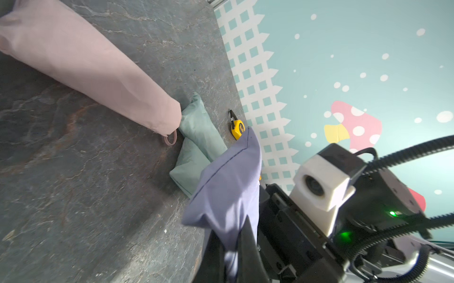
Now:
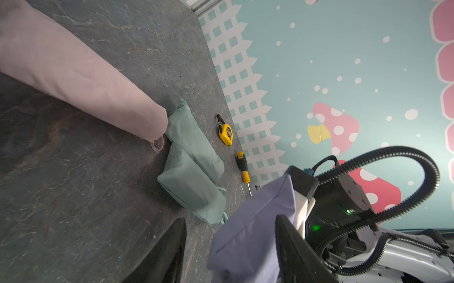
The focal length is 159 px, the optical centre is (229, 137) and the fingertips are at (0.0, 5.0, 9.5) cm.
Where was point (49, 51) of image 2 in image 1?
[66, 40]
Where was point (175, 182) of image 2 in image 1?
[187, 177]
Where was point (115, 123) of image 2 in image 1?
[129, 115]
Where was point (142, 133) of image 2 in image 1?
[156, 127]
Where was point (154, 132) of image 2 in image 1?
[168, 126]
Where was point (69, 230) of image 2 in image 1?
[84, 221]
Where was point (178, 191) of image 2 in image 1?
[190, 187]
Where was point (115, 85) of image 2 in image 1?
[130, 76]
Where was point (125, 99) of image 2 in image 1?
[139, 90]
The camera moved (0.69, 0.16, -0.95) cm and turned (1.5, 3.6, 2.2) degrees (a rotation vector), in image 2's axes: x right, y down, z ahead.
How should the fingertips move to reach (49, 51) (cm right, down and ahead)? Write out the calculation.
Match in image 1: (66, 40)
Lens distortion: small
Without the rotation = (66, 40) rotated by (-1.5, -3.6, -2.2) degrees = (43, 46)
Parallax in x = 43 - 49 = -6 px, too small to triangulate
Depth by eye ~ 14.3 cm
Right of the camera ~ -16.3 cm
Down from the camera ~ -7.3 cm
From the fingertips = (right, down, depth) - fingertips = (-16.3, -7.3, 14.3) - (0.0, 5.0, 9.5) = (-16.3, -12.3, 4.8) cm
Between the fingers? no
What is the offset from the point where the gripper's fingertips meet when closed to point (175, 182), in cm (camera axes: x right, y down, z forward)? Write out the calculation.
Match in image 1: (187, 177)
Lens distortion: small
Without the rotation = (187, 177) rotated by (-1.5, -3.6, -2.2) degrees = (177, 184)
Parallax in x = 177 - 175 = 2 px, too small to triangulate
Depth by eye ~ 24.6 cm
Right of the camera ~ -8.3 cm
Down from the camera ~ 6.5 cm
From the fingertips = (right, down, depth) - fingertips = (-8.3, 6.5, 24.6) - (0.0, 5.0, 9.5) = (-8.3, 1.5, 15.1) cm
Between the fingers? no
